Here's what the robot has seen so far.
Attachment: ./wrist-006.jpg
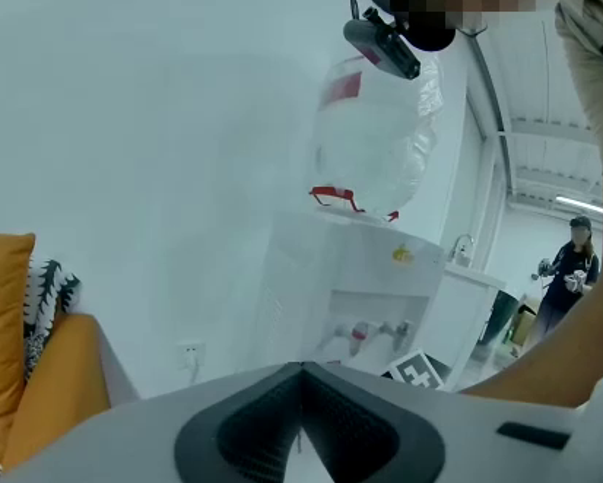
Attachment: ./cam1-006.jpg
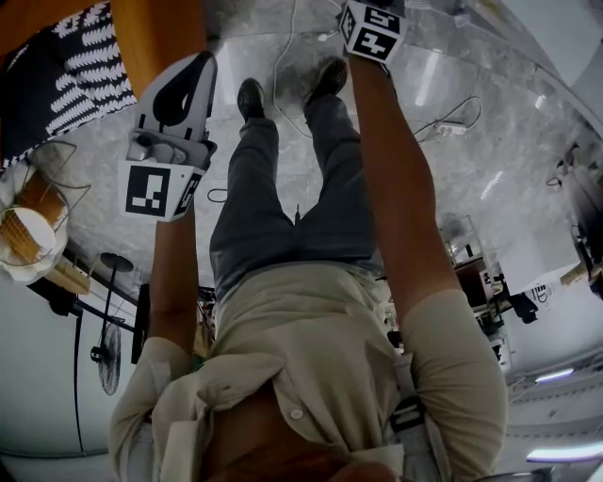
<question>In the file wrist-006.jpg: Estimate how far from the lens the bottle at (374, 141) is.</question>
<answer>383mm</answer>
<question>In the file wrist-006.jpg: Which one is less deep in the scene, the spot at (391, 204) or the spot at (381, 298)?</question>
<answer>The spot at (381, 298)</answer>
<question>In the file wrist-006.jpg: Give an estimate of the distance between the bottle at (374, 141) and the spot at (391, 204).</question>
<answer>138mm</answer>
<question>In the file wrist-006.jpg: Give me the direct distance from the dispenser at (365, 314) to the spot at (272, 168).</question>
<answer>438mm</answer>
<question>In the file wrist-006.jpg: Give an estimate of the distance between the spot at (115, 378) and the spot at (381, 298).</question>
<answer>693mm</answer>
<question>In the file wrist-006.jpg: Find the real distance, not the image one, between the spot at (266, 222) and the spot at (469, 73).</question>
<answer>2598mm</answer>
